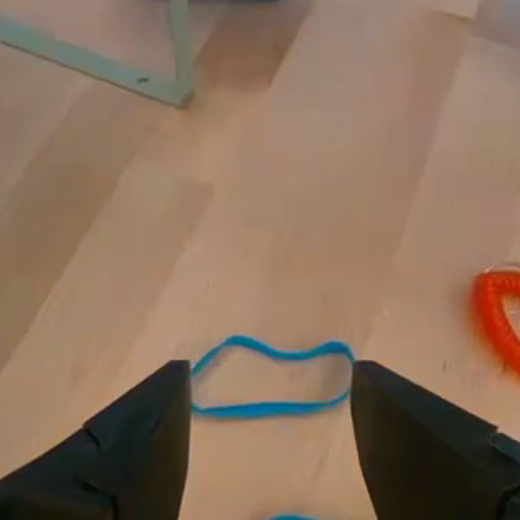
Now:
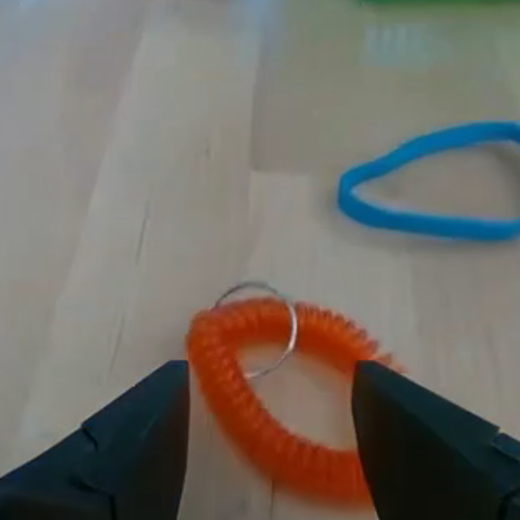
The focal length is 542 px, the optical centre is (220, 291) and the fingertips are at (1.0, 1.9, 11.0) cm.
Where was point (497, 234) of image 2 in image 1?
out of view
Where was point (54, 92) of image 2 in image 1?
[396, 105]
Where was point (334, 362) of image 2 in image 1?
out of view
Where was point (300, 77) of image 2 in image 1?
out of view
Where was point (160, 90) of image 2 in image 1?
[468, 118]
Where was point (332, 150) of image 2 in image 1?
out of view
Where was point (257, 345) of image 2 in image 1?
[513, 297]
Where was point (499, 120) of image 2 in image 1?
out of view
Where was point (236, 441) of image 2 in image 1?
[493, 342]
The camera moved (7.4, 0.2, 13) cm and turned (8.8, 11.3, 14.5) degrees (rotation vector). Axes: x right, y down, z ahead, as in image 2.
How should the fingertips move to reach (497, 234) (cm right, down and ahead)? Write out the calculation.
Match in image 1: out of view, so can't triangulate
Estimated depth ≈ 15.6 cm
Right of the camera = (x - centre x) * depth / focal length = (497 - 220) * 15.6 / 542 = 8.0 cm
Down from the camera = (y - centre y) * depth / focal length = (234 - 291) * 15.6 / 542 = -1.6 cm
From the fingertips = (right, down, depth) - fingertips = (8.0, -1.6, 15.6) - (1.0, 1.9, 11.0) = (7.0, -3.5, 4.6) cm
Would the fingertips close on that exact spot? no
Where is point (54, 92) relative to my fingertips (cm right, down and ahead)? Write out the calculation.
Match in image 1: (396, 105)
Lens distortion: small
Corrected for the turn = (396, 105) rotated by (-8.8, -11.3, -14.5) degrees = (242, 176)
Parallax in x = 242 - 54 = 188 px
Pixels from centre = 242 - 220 = 22 px
Depth = (focal length * move right - pixels from centre * move ahead) / parallax = (542 * 7.4 - 22 * 13) / 188 = (4010.8 - 286) / 188 = 3724.8 / 188 = 19.8 cm
Right of the camera = (x - centre x) * depth / focal length = (54 - 220) * 19.8 / 542 = -6.1 cm
Down from the camera = (y - centre y) * depth / focal length = (92 - 291) * 19.8 / 542 = -7.3 cm
From the fingertips = (right, down, depth) - fingertips = (-6.1, -7.3, 19.8) - (1.0, 1.9, 11.0) = (-7.1, -9.2, 8.8) cm
Would the fingertips close on that exact spot? no
